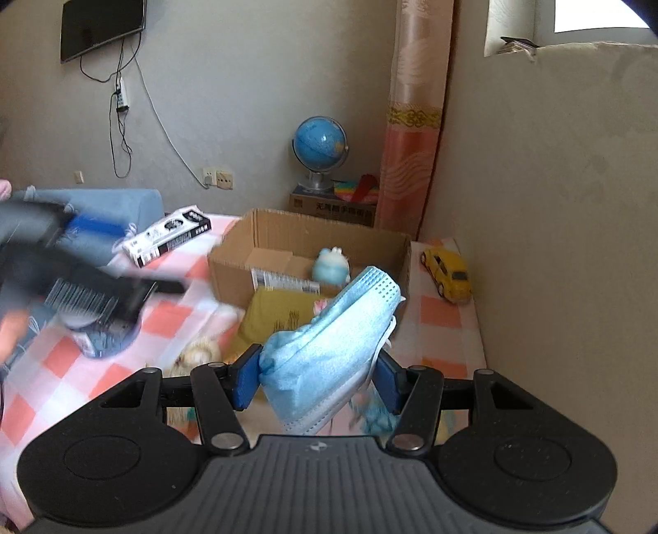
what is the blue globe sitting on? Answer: a brown cardboard box
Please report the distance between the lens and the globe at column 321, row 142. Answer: 100.3 cm.
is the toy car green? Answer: no, the toy car is yellow.
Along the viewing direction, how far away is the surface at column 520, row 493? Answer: 3.5 cm.
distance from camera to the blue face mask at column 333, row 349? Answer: 12.1 cm.
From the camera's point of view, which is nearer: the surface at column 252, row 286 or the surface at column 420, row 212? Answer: The surface at column 252, row 286.
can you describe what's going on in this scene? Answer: a black gripper is holding a light blue face mask in front of an open cardboard box with a few items in it. the box sits on a pink and white checked cloth, with a yellow toy car to its right and a blurry black device off to the left. behind it there's a globe, a pinkish curtain and a plain wall with a screen and dangling cables.
